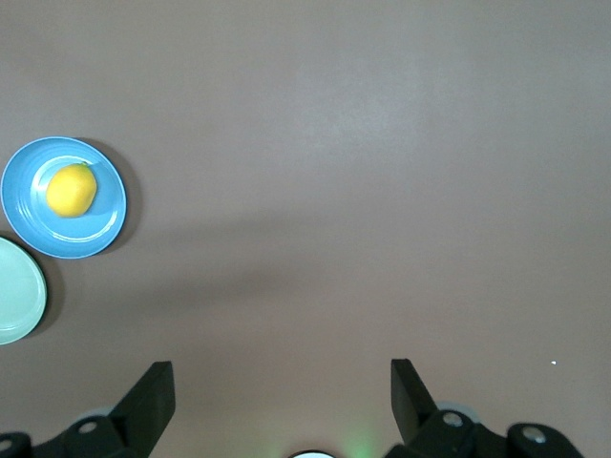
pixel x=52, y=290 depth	64.5 cm
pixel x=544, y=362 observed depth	68.7 cm
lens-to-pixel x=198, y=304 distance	65.5 cm
